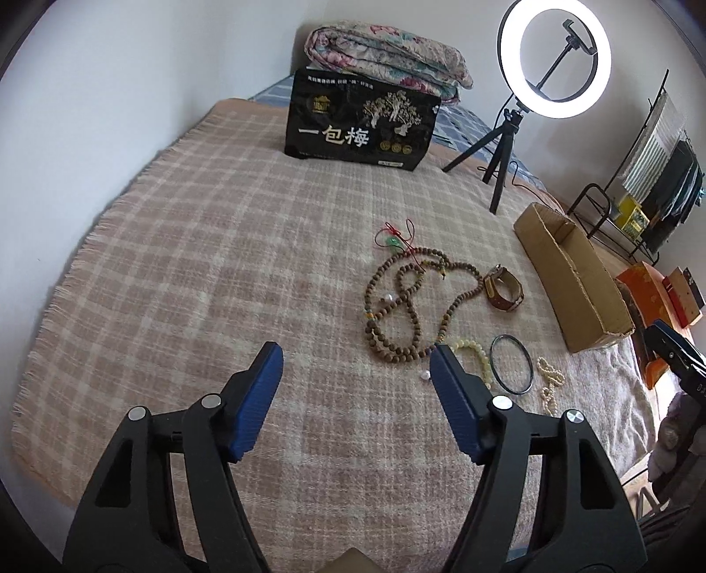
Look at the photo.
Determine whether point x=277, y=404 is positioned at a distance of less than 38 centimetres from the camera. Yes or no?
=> yes
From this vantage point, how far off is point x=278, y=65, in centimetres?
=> Looks like 72.8 centimetres.
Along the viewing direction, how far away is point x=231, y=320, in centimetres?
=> The camera is 20.5 centimetres from point x=231, y=320.
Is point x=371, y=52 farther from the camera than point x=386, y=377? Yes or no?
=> yes
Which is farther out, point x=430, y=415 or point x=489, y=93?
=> Looks like point x=489, y=93.
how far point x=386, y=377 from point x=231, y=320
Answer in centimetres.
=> About 13.4 centimetres apart.
